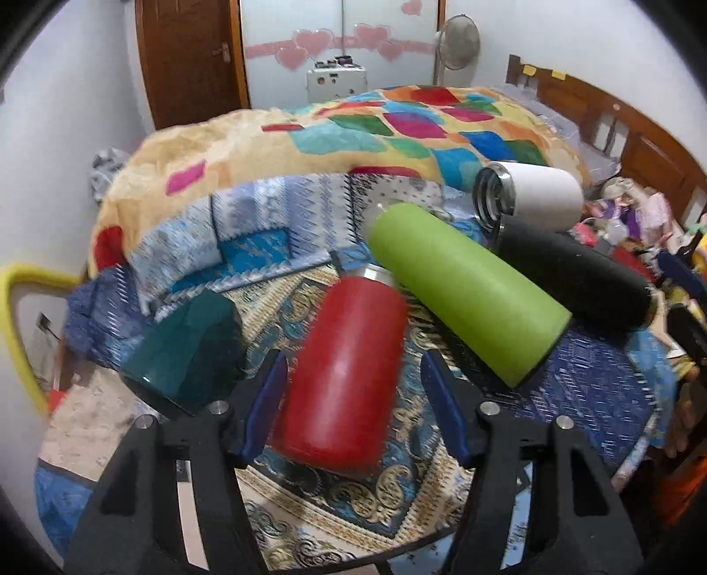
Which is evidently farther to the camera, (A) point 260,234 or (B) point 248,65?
(B) point 248,65

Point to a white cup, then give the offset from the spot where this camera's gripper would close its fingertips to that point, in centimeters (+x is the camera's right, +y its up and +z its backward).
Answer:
(530, 195), offset (17.7, 12.4, -8.9)

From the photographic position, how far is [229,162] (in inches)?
15.61

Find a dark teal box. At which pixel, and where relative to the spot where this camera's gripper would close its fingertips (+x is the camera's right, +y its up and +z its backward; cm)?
(190,350), offset (-9.3, -0.2, -0.1)

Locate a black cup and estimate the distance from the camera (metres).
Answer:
[570, 274], 0.170 metres

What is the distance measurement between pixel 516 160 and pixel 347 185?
0.531m

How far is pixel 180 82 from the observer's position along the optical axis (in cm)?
147.4

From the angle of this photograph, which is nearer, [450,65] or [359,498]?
[359,498]

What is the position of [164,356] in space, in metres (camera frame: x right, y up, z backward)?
(-0.104, -0.039, -0.119)

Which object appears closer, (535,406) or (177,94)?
(535,406)

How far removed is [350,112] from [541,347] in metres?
0.701

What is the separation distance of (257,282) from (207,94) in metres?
2.492

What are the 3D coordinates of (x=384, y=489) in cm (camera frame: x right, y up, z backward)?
(1.7, -12.1, -12.7)

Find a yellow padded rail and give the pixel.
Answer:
(6, 309)

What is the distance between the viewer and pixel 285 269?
0.255m

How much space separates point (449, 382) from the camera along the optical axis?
0.293 feet

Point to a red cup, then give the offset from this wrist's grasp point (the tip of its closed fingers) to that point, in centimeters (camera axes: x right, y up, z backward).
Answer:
[349,376], offset (-0.2, -0.5, 1.6)

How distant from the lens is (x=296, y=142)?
0.441 metres

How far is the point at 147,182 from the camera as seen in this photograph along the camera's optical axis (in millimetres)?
416

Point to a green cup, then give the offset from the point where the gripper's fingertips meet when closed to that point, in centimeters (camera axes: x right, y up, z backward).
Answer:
(464,292), offset (7.0, 3.0, -3.3)

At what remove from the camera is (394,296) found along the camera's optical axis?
0.488 feet

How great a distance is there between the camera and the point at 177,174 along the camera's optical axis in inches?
16.24

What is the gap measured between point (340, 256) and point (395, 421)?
0.162 meters
